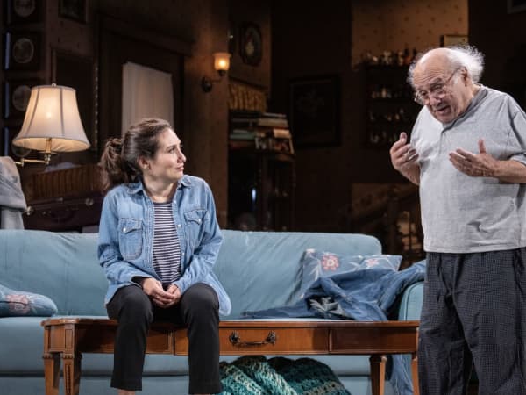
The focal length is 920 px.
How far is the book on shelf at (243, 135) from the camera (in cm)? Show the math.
Edges: (229, 134), (255, 135)
Actual span ≈ 31.3 cm
Span in the image = √((255 − 229)² + (135 − 134)²) = 26 px
Distance = focal length × actual span / span in the image = 920 × 31.3 / 26 = 1107.5 cm
